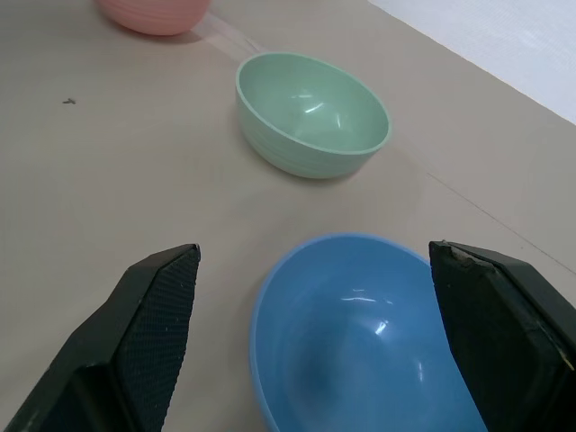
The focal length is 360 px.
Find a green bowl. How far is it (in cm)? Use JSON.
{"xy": [310, 119], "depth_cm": 32.2}
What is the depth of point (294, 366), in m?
0.185
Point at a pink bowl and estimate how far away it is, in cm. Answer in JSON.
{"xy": [150, 17], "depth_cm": 32.3}
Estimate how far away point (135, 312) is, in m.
0.064
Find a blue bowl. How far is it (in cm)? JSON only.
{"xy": [351, 355], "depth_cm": 20.0}
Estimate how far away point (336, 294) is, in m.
0.212
